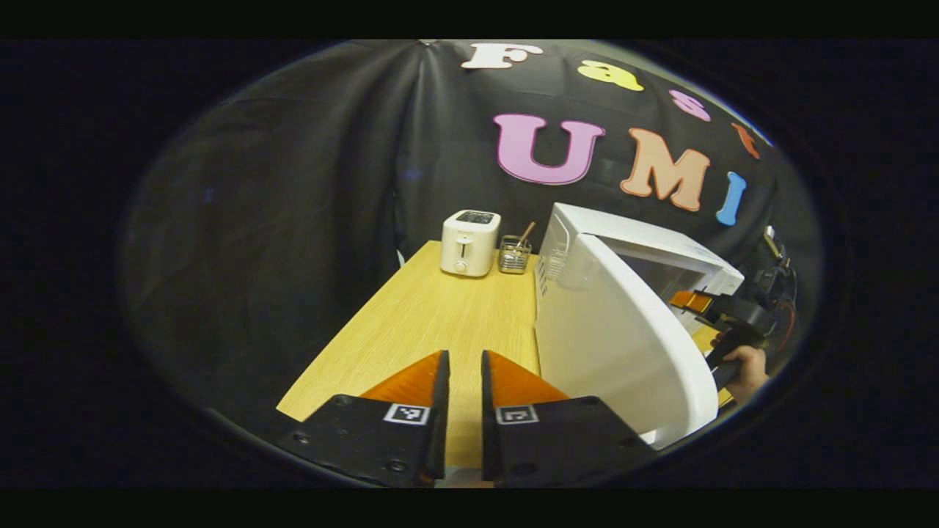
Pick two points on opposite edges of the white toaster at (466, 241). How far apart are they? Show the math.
Physical size ≈ 12.5 cm
Edge pixels: (441, 237), (495, 246)
Size in pixels = sqrt((495 - 441)^2 + (246 - 237)^2) = 55 px
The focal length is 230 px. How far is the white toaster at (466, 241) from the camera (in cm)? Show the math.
Distance = focal length * physical size / size in pixels = 230 * 12.5 / 55 = 52.3 cm
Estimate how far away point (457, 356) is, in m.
0.33
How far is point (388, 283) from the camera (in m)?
0.50
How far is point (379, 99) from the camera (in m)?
0.47
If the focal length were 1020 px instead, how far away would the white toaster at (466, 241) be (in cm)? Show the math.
Distance = focal length * physical size / size in pixels = 1020 * 12.5 / 55 = 231.8 cm
